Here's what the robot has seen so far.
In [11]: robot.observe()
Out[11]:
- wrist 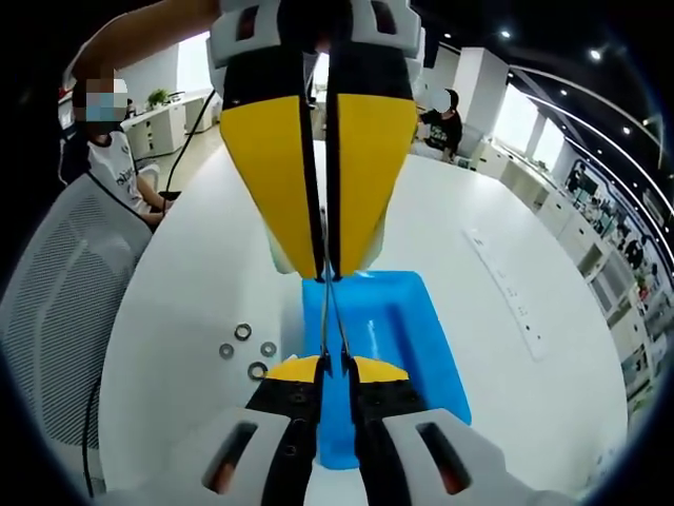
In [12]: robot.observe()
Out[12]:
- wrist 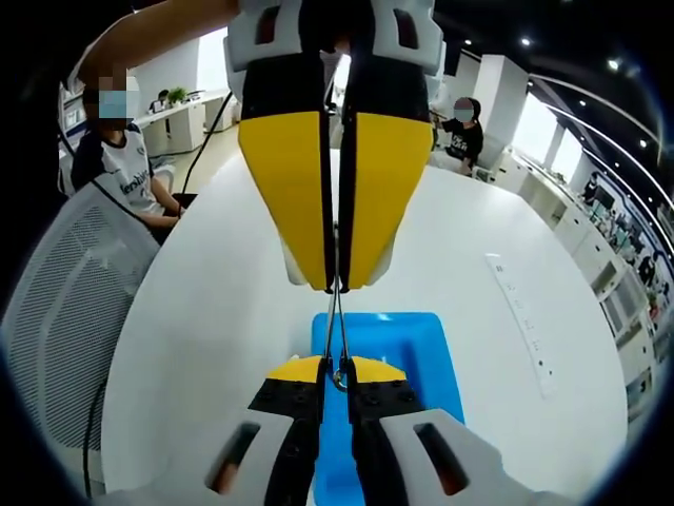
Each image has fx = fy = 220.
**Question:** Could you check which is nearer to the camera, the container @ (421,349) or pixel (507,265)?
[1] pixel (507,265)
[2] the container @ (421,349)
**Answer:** 2

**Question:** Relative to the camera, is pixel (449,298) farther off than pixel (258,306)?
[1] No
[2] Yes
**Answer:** 2

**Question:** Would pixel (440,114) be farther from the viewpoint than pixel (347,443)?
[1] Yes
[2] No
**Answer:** 1

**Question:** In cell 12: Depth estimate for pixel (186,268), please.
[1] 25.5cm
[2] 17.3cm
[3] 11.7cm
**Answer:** 1

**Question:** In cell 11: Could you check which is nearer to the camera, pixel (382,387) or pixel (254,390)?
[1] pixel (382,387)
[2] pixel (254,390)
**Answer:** 1

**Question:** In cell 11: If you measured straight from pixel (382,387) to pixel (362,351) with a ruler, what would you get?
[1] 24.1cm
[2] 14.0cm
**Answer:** 2

